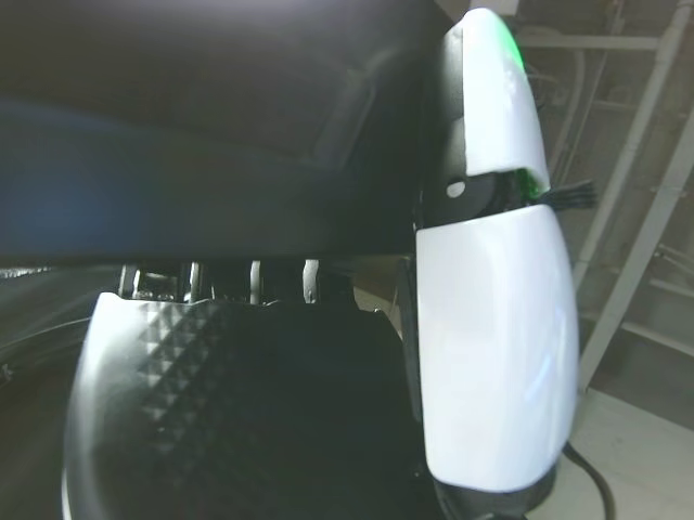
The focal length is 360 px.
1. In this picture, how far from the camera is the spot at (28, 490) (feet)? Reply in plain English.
The photo places the spot at (28, 490) at a depth of 1.5 feet.
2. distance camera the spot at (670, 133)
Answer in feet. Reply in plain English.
Along the camera's viewing axis, the spot at (670, 133) is 5.4 feet out.
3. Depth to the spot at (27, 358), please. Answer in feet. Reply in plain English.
Relative to the camera, the spot at (27, 358) sits at a depth of 1.7 feet.
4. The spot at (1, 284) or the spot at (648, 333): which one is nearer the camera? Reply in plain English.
Out of the spot at (1, 284) and the spot at (648, 333), closest to the camera is the spot at (1, 284).
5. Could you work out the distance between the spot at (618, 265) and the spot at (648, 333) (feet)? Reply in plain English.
The real-world distance between the spot at (618, 265) and the spot at (648, 333) is approximately 1.5 feet.
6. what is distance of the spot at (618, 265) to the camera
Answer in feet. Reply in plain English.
The depth of the spot at (618, 265) is 6.6 feet.
